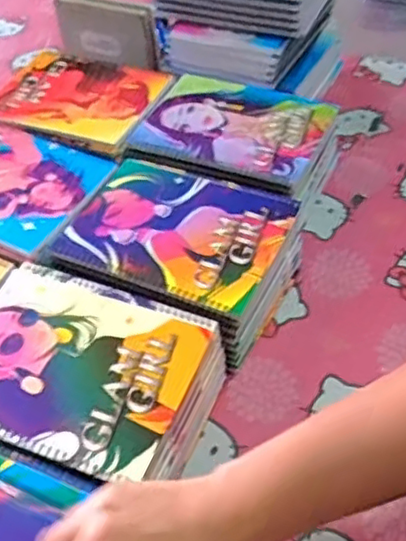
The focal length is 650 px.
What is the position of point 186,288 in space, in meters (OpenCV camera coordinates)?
(-0.015, 0.016, 0.571)

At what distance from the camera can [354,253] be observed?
0.702 metres

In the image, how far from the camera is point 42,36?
1.055 meters

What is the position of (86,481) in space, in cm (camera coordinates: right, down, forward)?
(-8.2, 14.9, 46.5)

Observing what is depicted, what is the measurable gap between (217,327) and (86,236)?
0.530 ft

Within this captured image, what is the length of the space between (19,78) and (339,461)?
0.653 metres

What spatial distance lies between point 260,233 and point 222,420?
0.174 meters

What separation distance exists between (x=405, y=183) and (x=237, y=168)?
0.223 metres

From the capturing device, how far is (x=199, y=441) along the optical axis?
56.8 cm

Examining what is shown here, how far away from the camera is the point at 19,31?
1100 mm

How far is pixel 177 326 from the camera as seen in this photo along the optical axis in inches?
21.56

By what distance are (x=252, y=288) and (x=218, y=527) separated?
24.5cm

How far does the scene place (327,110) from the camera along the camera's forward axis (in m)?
0.732

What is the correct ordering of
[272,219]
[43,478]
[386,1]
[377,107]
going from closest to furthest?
[43,478] < [272,219] < [377,107] < [386,1]

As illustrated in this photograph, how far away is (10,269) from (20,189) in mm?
111

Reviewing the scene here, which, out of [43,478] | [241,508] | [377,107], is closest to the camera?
[241,508]

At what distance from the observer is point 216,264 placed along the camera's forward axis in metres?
0.591

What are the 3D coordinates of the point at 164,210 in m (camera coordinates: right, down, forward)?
(-0.038, -0.059, 0.643)

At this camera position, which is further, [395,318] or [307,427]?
[395,318]

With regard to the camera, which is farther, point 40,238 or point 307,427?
point 40,238

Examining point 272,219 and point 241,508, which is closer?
point 241,508

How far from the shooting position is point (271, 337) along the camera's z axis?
64.1cm

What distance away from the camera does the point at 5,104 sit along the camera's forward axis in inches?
31.19
